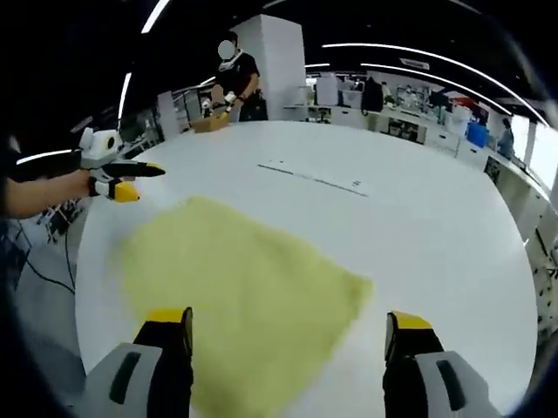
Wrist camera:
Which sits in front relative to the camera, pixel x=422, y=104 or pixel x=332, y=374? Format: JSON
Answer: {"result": "pixel x=332, y=374"}
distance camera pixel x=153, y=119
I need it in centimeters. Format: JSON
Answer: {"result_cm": 362.8}
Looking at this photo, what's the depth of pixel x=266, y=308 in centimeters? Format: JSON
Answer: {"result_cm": 16.4}
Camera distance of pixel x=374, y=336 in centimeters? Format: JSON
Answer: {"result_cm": 13.5}
